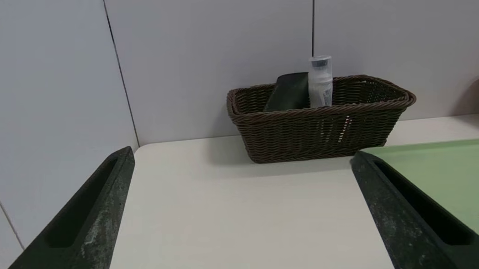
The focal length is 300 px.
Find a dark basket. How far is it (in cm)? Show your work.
Pixel: (305, 134)
Endpoints: (237, 127), (404, 110)
Apparent span = sqrt((404 - 237)^2 + (127 - 110)^2) = 168 px
True span: about 25.5 cm
Depth = focal length * true span / apparent span = 300 * 25.5 / 168 = 45.5 cm
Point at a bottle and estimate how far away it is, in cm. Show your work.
Pixel: (321, 69)
Endpoints: (308, 81), (332, 81)
Apparent span = 332 - 308 = 24 px
True span: about 3.8 cm
Depth = focal length * true span / apparent span = 300 * 3.8 / 24 = 47.5 cm
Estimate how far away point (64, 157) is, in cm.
41.0
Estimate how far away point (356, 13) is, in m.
0.554
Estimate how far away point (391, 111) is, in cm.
44.4
